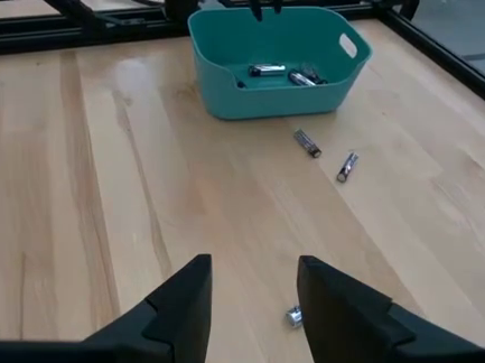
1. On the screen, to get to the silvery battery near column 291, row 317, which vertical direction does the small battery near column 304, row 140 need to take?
Down.
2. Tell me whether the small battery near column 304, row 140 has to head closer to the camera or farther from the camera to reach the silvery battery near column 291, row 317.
Closer.
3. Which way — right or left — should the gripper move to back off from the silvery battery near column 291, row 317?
Left.
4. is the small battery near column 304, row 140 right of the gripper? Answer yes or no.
Yes.
